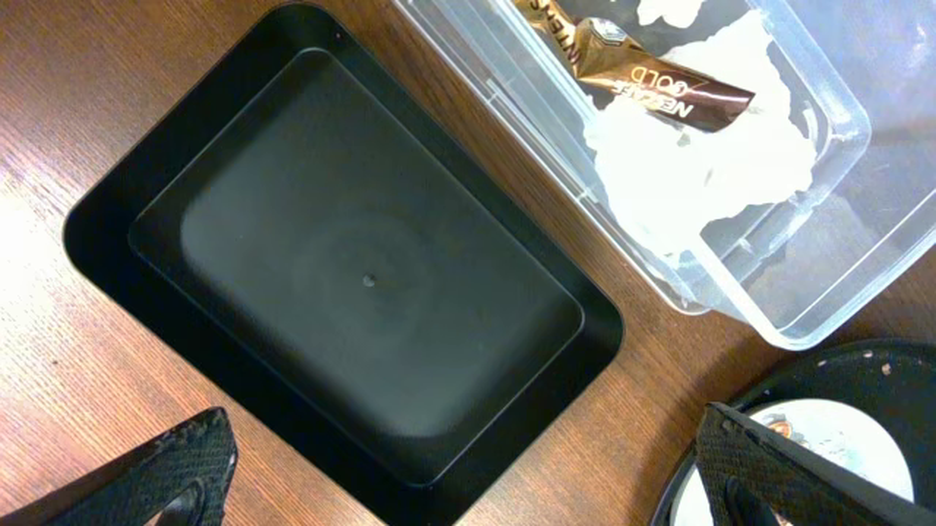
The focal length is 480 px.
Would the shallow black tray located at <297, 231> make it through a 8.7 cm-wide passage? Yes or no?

No.

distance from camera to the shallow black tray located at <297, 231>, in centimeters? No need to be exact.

29

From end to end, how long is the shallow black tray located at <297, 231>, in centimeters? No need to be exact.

28

